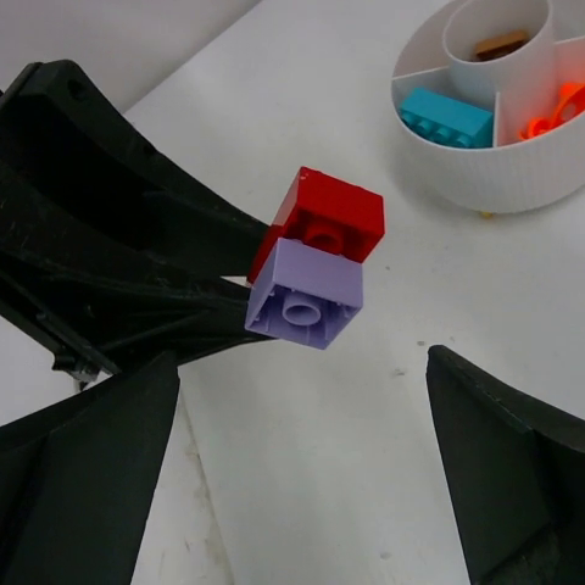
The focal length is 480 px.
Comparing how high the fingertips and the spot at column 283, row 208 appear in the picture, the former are lower.
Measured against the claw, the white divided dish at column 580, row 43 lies right.
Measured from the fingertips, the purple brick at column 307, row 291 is 0.8 inches away.
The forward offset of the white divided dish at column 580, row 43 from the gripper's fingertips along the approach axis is 8.5 inches.
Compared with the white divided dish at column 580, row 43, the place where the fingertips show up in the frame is lower.
